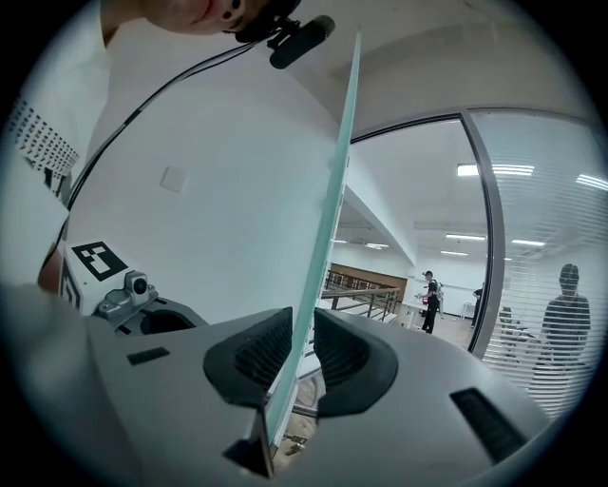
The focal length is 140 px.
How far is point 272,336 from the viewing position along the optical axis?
0.082 metres

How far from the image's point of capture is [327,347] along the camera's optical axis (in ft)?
0.273

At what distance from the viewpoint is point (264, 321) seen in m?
0.086

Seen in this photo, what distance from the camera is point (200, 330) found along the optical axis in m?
0.060

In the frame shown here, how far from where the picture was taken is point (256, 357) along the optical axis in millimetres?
66

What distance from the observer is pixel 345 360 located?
0.069m

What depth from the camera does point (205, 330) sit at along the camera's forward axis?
0.202 ft

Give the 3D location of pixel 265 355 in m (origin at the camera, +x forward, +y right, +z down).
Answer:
(0.073, -0.024, 0.070)

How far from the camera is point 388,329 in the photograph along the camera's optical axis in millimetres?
64

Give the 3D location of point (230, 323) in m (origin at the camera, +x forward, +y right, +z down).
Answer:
(0.074, -0.045, 0.050)

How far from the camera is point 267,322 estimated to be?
85 mm

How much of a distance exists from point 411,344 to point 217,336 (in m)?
0.098

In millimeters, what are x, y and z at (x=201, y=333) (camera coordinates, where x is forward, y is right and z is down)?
(58, -54, 48)
